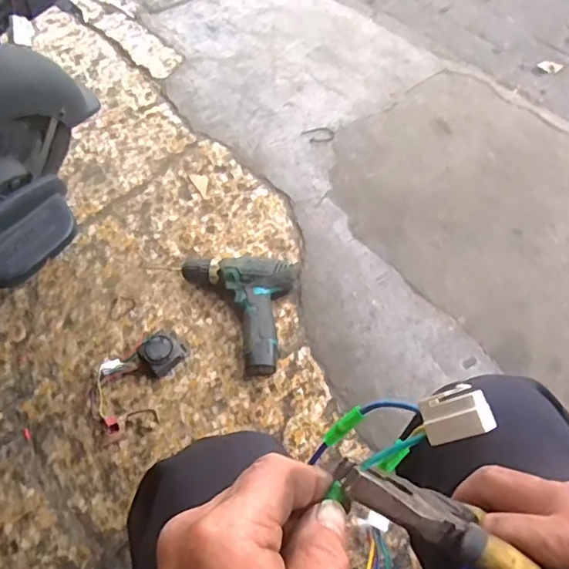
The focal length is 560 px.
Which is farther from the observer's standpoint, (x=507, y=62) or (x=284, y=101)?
(x=507, y=62)

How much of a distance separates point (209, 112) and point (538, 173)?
0.693m

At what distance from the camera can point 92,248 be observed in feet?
3.253

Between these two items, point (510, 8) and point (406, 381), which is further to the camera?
point (510, 8)

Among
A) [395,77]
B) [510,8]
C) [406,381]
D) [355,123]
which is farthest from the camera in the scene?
[510,8]

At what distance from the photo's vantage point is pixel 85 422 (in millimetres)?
841

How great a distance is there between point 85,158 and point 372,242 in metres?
0.572

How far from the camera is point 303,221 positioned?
101.5cm

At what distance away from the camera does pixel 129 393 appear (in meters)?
0.865

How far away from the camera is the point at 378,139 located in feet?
3.774

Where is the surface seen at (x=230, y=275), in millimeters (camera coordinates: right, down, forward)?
(-87, -14, 912)

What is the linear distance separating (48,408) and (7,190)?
0.330 meters

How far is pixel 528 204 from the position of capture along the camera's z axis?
3.606ft

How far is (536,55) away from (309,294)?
3.191 feet

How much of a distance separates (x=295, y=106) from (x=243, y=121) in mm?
116

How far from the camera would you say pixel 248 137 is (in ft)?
3.692

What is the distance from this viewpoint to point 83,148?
1.101 meters

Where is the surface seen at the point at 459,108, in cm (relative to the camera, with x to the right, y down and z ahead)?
(39.5, -39.7, 126.8)

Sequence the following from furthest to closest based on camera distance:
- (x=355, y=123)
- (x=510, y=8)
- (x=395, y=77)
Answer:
(x=510, y=8) → (x=395, y=77) → (x=355, y=123)

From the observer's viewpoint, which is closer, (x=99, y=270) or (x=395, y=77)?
(x=99, y=270)

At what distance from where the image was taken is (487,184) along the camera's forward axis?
1.115 metres

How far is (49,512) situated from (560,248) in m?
0.952

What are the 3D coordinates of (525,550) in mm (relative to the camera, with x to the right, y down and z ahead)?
(114, 126, 266)
